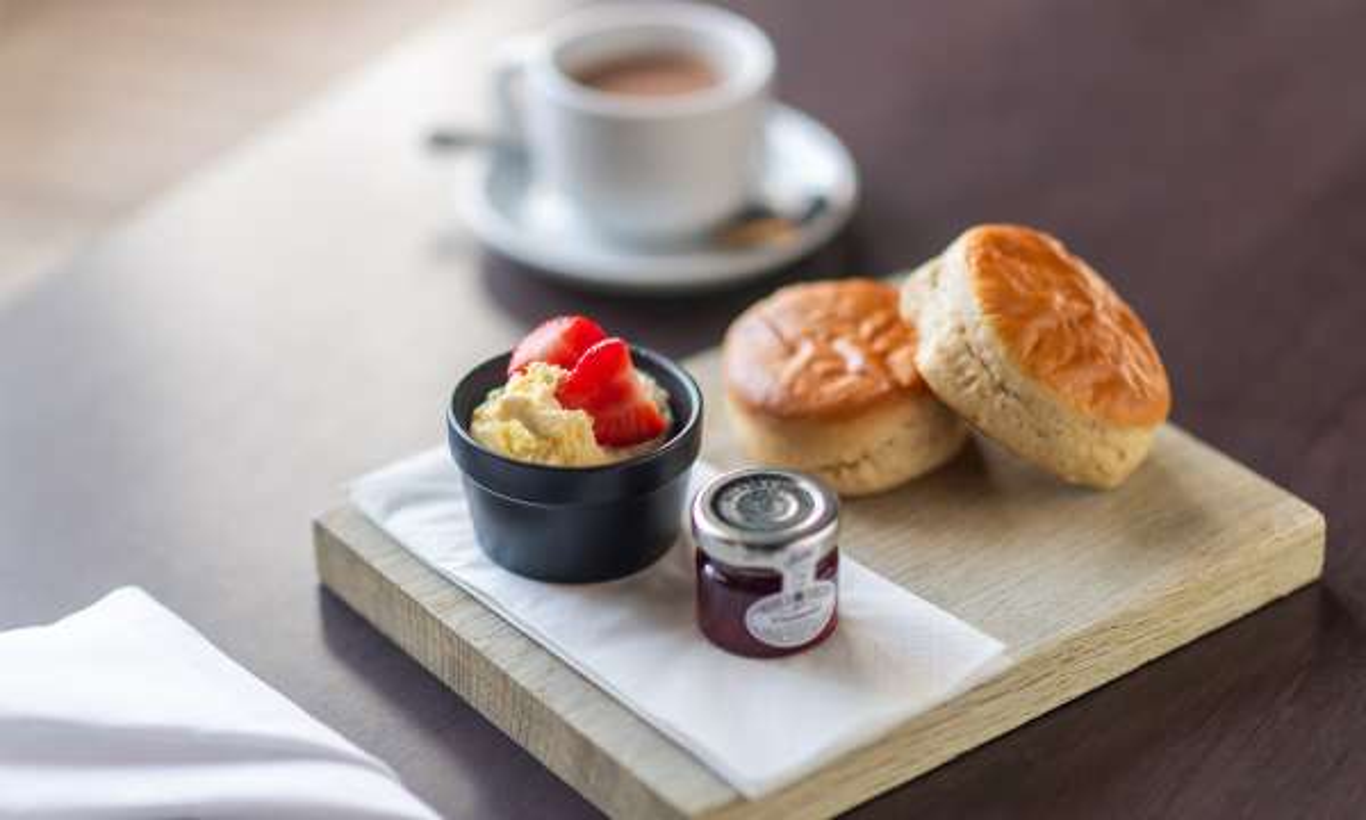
- If I'm looking through this camera, how far away is the white saucer, in inches? A rough figure will do.
- roughly 43 inches
- Find the distance between the black ceramic ramekin and the camera. (Unit: inches) A rough figure will do.
- roughly 33 inches
- Which has the larger depth value, the jam jar lid near (763, 515) or the spot at (1223, 60)?
- the spot at (1223, 60)
- What's the depth of the spot at (879, 192) in this frame, in inches? A rough figure will do.
- roughly 46 inches
- Could you work out the distance between the white saucer near (681, 265) and the black ceramic ramekin near (577, 495), in inches? A rough figure will do.
- roughly 10 inches
- What's the range from the camera to the scone near (1039, 354), in inches? A rough figure will do.
- roughly 35 inches
- When you look at this photo, can you tell me which of the two, the spot at (866, 324) or the small jam jar, is positioned farther away from the camera that took it?
- the spot at (866, 324)
